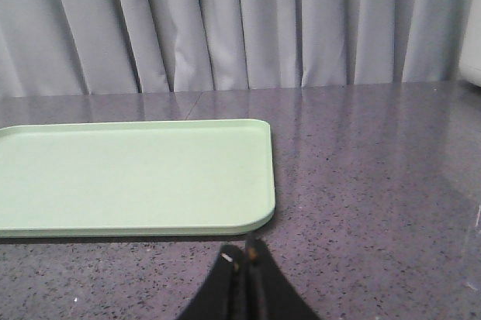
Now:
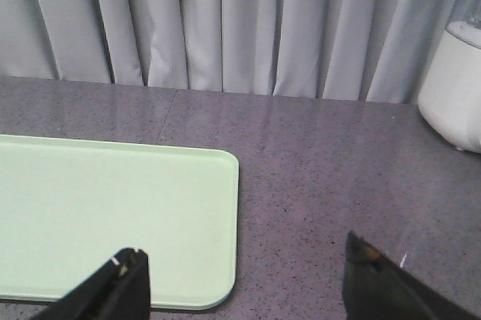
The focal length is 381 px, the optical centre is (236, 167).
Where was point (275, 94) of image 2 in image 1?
[303, 85]
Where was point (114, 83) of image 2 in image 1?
[141, 92]
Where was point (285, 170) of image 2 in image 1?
[322, 132]
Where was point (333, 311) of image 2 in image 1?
[402, 231]
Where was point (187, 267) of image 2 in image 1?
[219, 205]
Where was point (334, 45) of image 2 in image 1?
[360, 24]
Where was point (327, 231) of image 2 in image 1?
[379, 170]
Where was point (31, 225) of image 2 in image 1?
[50, 183]
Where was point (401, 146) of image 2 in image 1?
[450, 106]
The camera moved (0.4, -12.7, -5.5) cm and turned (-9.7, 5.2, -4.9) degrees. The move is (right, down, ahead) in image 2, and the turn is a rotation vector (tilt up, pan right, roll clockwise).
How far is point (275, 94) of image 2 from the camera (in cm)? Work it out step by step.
Same point in image 1: (303, 85)
Lens distortion: small
Without the rotation = (303, 85) rotated by (9.7, -5.2, 4.9) degrees = (280, 21)
Disparity in y = 21 - 94 = -73 px
Pixels from centre = 21 - 167 = -146 px
Depth = (focal length · move down - pixels from centre · move ahead) / disparity = (381 · (-12.7) - (-146) · (-5.5)) / (-73) = (-4838.7 - 803) / (-73) = -5641.7 / (-73) = 77.3 cm
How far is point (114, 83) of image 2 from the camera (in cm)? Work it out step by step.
Same point in image 1: (141, 92)
Lens distortion: small
Without the rotation = (141, 92) rotated by (9.7, -5.2, 4.9) degrees = (107, 9)
Disparity in y = 9 - 83 = -74 px
Pixels from centre = 9 - 167 = -158 px
Depth = (focal length · move down - pixels from centre · move ahead) / disparity = (381 · (-12.7) - (-158) · (-5.5)) / (-74) = (-4838.7 - 869) / (-74) = -5707.7 / (-74) = 77.1 cm
